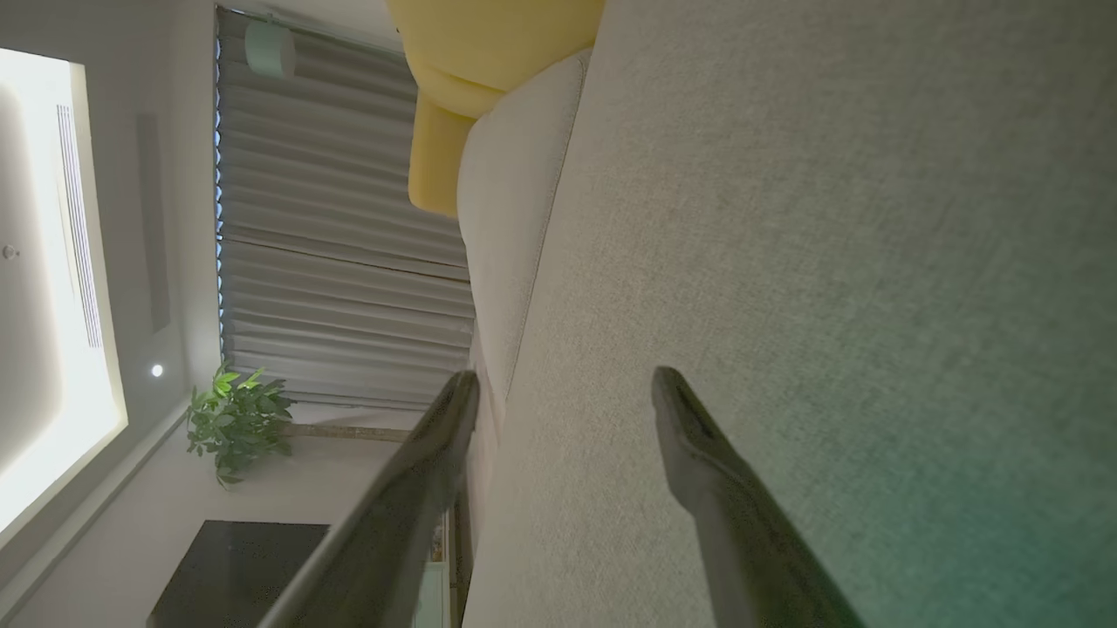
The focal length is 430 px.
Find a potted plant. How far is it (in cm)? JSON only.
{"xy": [236, 419], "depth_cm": 293.0}
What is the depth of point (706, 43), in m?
0.18
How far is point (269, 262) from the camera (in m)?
3.39
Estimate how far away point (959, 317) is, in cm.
8.7
